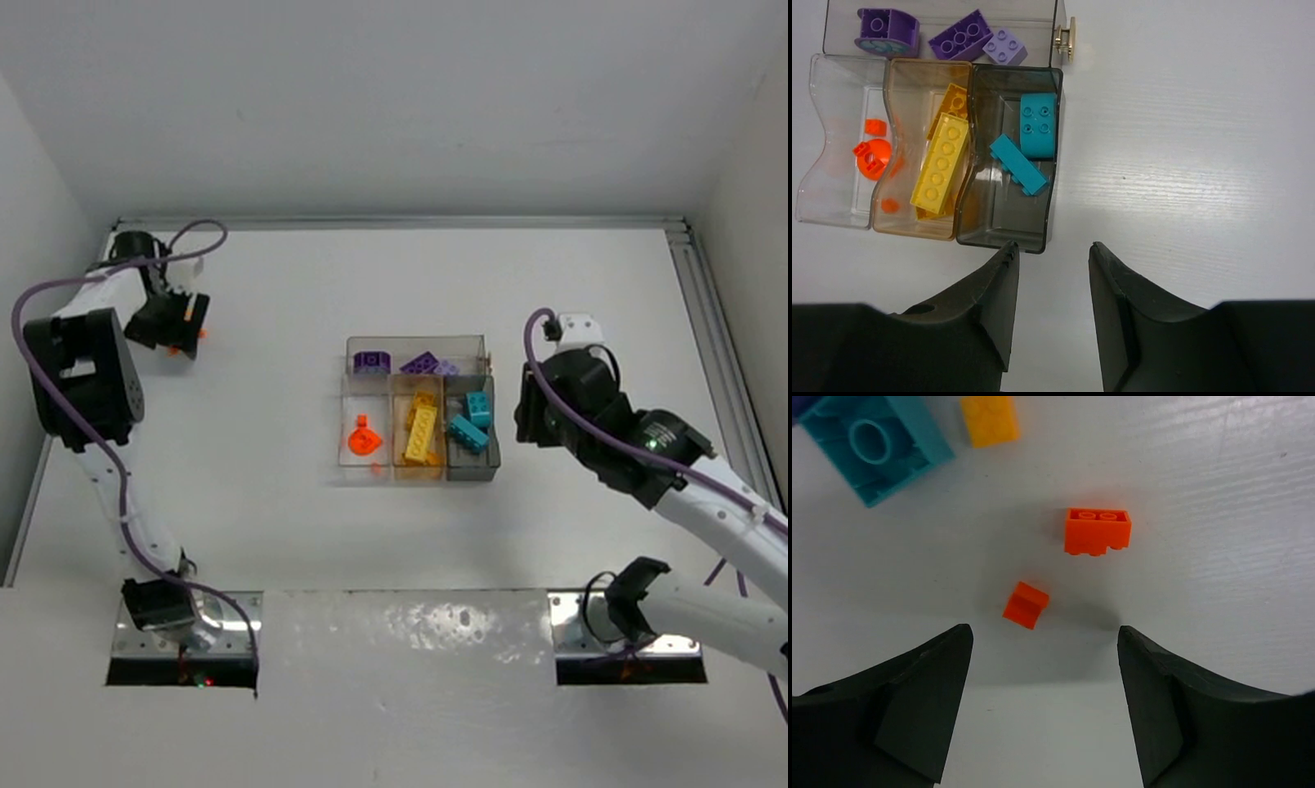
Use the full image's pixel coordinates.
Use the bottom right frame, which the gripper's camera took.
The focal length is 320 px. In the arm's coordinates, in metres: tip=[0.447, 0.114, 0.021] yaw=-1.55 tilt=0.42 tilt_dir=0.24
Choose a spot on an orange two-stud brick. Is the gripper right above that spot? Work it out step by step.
Orange two-stud brick: at (1096, 531)
Where the gripper would land: (1046, 618)
Error right in the picture ≈ 0.022 m
Error up in the picture ≈ 0.050 m
Picture right, in the arm's axes = (cos(yaw), sin(yaw)) = (cos(-1.55), sin(-1.55)) = (0.021, -1.000)
Picture up, in the arm's axes = (-sin(yaw), cos(yaw)) = (1.000, 0.021)
Move = error right · picture right + error up · picture up = 0.022 · (0.021, -1.000) + 0.050 · (1.000, 0.021) = (0.050, -0.021) m
Target = tip + move = (0.447, 0.114) + (0.050, -0.021) = (0.497, 0.093) m
Distance to move = √(0.050² + (-0.021)²) = 0.054 m
Lined up (within 0.02 m)? 0.054 ≥ 0.02, so no
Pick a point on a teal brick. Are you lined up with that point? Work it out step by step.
Teal brick: at (866, 445)
Where the gripper would land: (1046, 618)
Error right in the picture ≈ -0.057 m
Error up in the picture ≈ 0.080 m
Picture right, in the arm's axes = (cos(yaw), sin(yaw)) = (cos(-1.55), sin(-1.55)) = (0.021, -1.000)
Picture up, in the arm's axes = (-sin(yaw), cos(yaw)) = (1.000, 0.021)
Move = error right · picture right + error up · picture up = -0.057 · (0.021, -1.000) + 0.080 · (1.000, 0.021) = (0.079, 0.059) m
Target = tip + move = (0.447, 0.114) + (0.079, 0.059) = (0.526, 0.173) m
Distance to move = √(0.079² + 0.059²) = 0.099 m
Lined up (within 0.02 m)? 0.099 ≥ 0.02, so no
